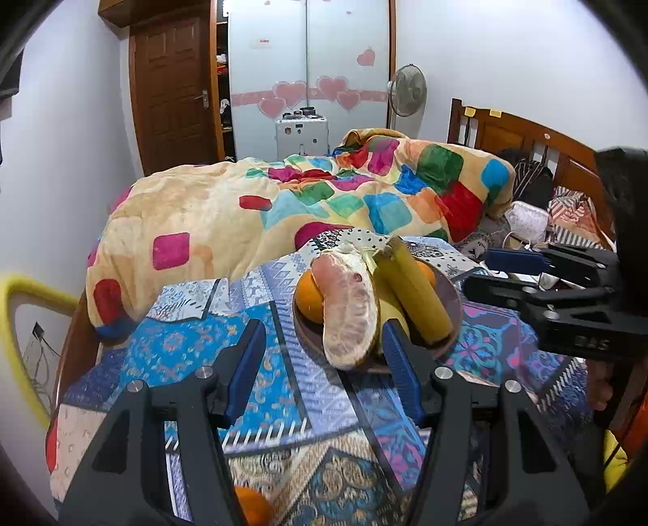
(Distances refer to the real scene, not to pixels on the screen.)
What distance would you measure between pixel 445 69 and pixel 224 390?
2.042 m

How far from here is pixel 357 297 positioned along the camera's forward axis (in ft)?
0.699

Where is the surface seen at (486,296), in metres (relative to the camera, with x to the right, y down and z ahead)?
(0.102, 0.023, 0.132)

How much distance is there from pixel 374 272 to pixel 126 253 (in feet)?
1.813

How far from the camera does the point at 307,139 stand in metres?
1.553

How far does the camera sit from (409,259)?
0.708 feet

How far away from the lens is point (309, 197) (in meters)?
0.654

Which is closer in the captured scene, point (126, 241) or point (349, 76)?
point (126, 241)

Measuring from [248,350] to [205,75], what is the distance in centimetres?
265.0

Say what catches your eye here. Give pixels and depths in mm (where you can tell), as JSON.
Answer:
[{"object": "peeled pomelo wedge", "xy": [348, 308], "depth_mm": 212}, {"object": "heaped colourful quilt", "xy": [283, 202], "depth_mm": 537}, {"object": "brown plate", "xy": [454, 300], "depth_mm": 265}, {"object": "small orange", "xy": [250, 506]}, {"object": "yellow-green sugarcane-like stalk", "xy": [417, 295], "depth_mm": 214}]

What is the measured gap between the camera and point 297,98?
5.483ft

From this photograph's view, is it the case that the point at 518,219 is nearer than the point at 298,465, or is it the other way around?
the point at 298,465

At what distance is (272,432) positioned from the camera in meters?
0.173

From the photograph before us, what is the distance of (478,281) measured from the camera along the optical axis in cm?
13.7

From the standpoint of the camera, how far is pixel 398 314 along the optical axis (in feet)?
0.723

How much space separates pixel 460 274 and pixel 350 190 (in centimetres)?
41.2

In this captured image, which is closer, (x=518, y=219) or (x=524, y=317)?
(x=524, y=317)

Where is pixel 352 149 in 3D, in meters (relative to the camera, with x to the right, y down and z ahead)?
(0.131, -0.519, 1.074)
